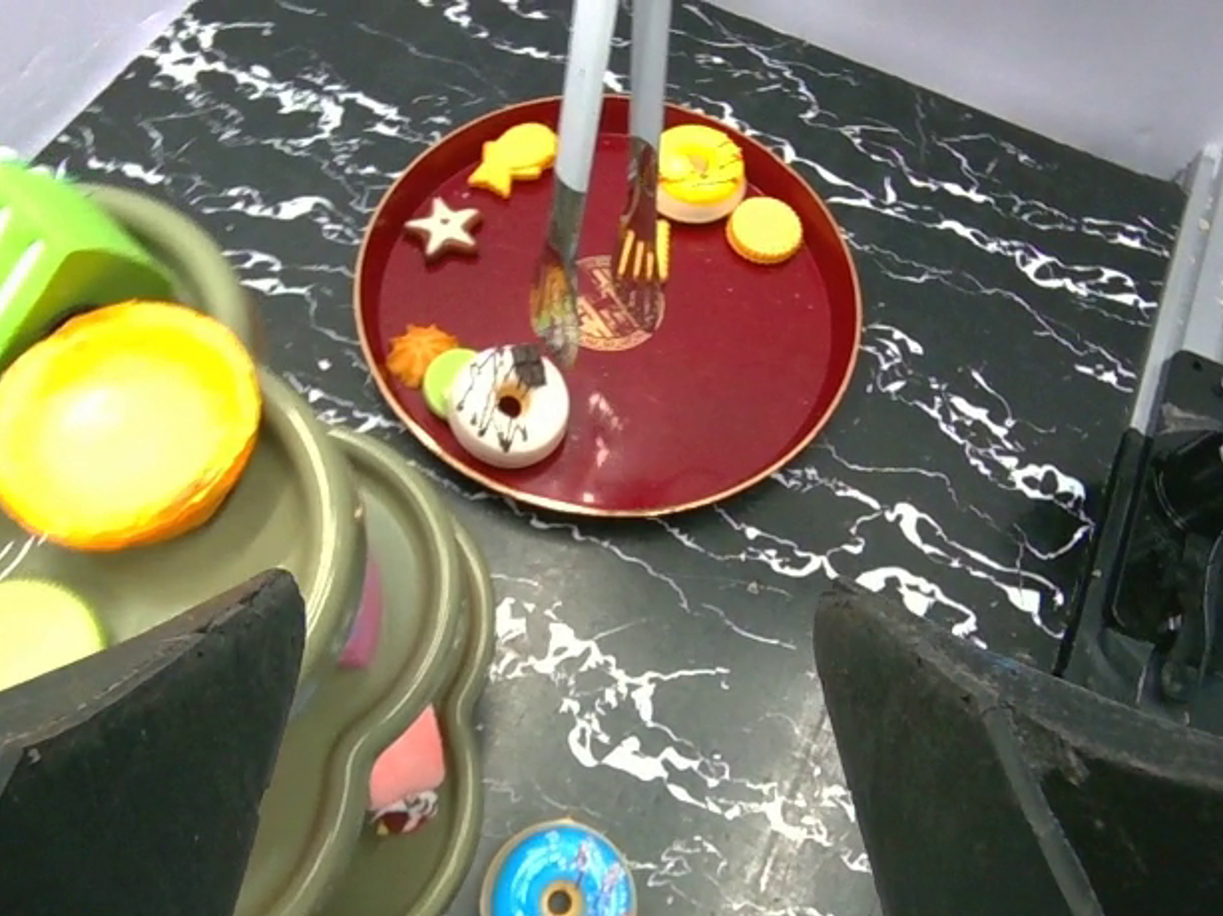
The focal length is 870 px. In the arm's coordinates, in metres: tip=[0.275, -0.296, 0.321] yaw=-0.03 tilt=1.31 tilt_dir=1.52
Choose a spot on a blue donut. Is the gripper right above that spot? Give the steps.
Blue donut: pixel (558, 905)
Spot straight below the gripper: (524, 779)
Error right in the picture ~ 0.016 m
Error up in the picture ~ -0.057 m
Picture right, in the arm's axes = (cos(yaw), sin(yaw)) = (cos(-0.03), sin(-0.03)) = (1.000, -0.030)
Picture up, in the arm's axes = (-sin(yaw), cos(yaw)) = (0.030, 1.000)
Move = error right * picture right + error up * picture up = 0.016 * (1.000, -0.030) + (-0.057) * (0.030, 1.000) = (0.014, -0.057) m
New position = tip + move = (0.275, -0.296) + (0.014, -0.057) = (0.289, -0.353) m
Length of the move = sqrt(0.014**2 + (-0.057)**2) = 0.059 m
Lined up (within 0.02 m)? 0.059 >= 0.02, so no
